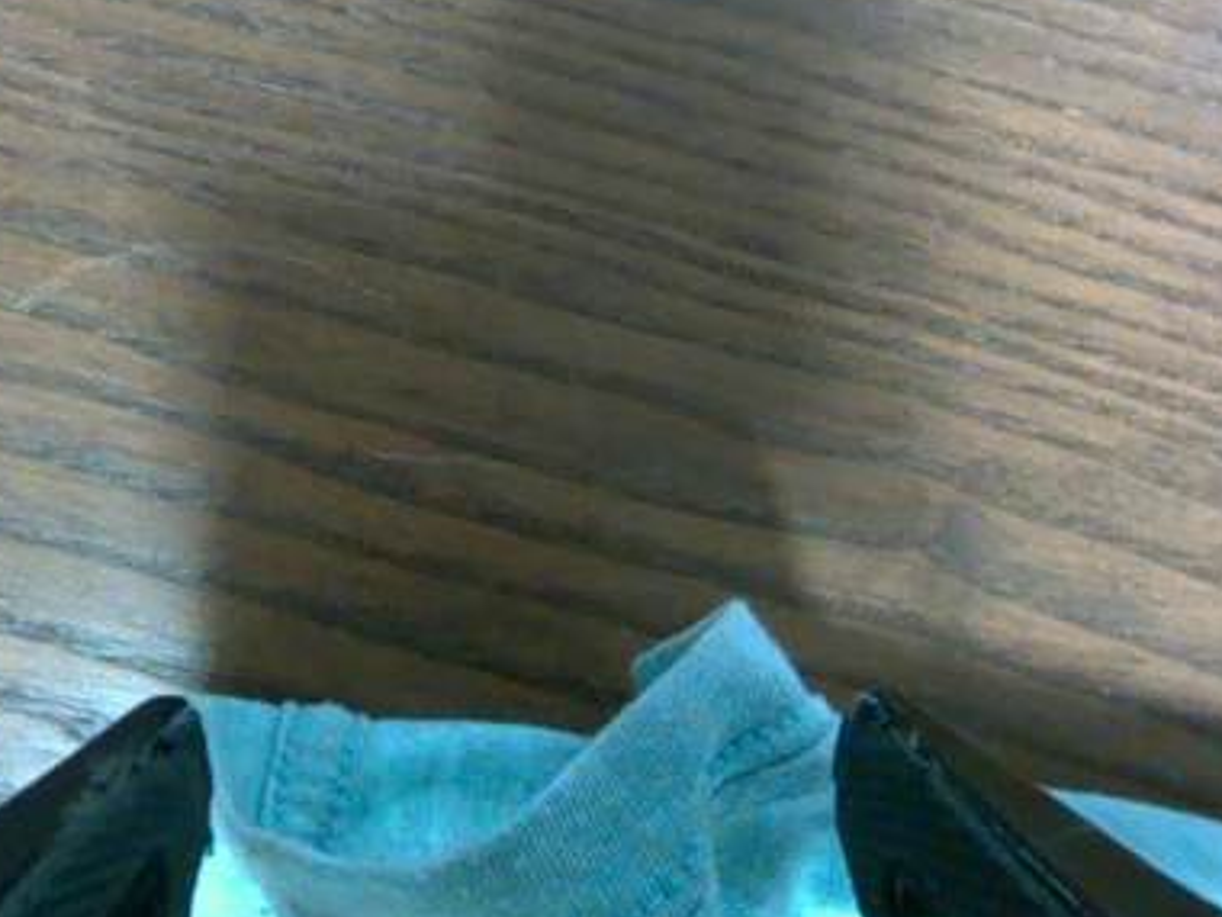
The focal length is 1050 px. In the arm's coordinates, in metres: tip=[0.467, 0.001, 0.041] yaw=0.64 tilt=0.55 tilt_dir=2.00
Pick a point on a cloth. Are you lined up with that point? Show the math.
Cloth: at (422, 838)
Spot straight below the gripper: (473, 652)
Offset right in the image ~ -0.007 m
Offset up in the image ~ -0.022 m
Image right, in the arm's axes = (cos(yaw), sin(yaw)) = (cos(0.64), sin(0.64)) = (0.802, 0.597)
Image up, in the arm's axes = (-sin(yaw), cos(yaw)) = (-0.597, 0.802)
Move = offset right * image right + offset up * image up = -0.007 * (0.802, 0.597) + (-0.022) * (-0.597, 0.802) = (0.008, -0.022) m
Target = tip + move = (0.467, 0.001) + (0.008, -0.022) = (0.475, -0.021) m
Length of the move = sqrt(0.008**2 + (-0.022)**2) = 0.023 m
Lined up (within 0.02 m)? 0.023 >= 0.02, so no
